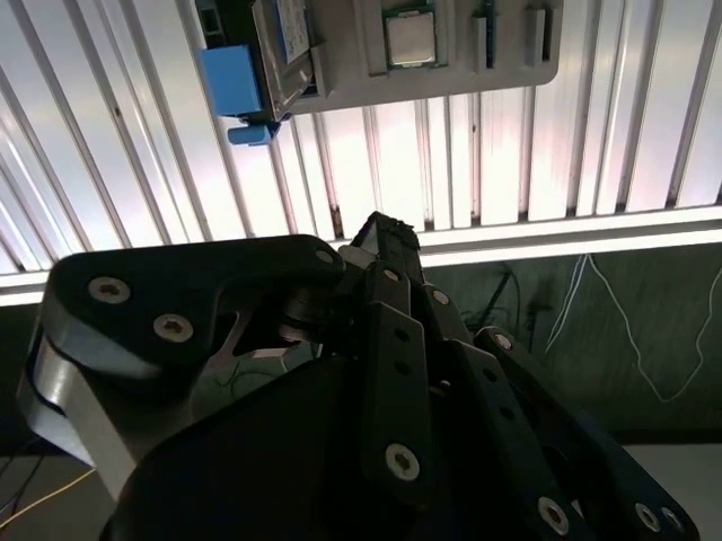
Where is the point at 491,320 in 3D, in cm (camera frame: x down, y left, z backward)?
(17.2, -43.7, -147.6)

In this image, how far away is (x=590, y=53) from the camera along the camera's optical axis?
1.031 feet

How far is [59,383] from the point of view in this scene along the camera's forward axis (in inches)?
2.90

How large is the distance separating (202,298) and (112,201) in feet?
1.232

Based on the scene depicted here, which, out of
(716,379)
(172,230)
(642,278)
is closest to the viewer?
(172,230)

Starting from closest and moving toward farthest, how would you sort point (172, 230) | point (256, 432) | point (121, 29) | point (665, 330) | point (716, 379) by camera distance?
1. point (256, 432)
2. point (121, 29)
3. point (172, 230)
4. point (665, 330)
5. point (716, 379)

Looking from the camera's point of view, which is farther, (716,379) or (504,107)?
(716,379)

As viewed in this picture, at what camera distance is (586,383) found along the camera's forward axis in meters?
1.609

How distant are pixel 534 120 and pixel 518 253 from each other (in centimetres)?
11.7

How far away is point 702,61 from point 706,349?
1.587 metres

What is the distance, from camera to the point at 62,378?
72 mm

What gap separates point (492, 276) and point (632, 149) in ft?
3.494

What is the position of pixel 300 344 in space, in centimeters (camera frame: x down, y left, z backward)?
(1.9, 1.4, -11.2)

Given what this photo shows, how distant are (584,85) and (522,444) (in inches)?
12.94

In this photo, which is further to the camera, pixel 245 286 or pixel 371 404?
pixel 245 286

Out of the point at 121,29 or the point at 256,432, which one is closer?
the point at 256,432

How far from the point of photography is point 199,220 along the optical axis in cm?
40.2

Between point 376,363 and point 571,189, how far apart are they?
0.350 meters

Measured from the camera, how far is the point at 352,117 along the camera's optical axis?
34.6 cm

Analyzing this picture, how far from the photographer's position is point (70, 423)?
0.074m

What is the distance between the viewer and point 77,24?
0.322m

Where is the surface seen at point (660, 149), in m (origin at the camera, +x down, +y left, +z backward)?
(-0.093, -0.236, -0.346)

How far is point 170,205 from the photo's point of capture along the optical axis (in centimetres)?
39.4
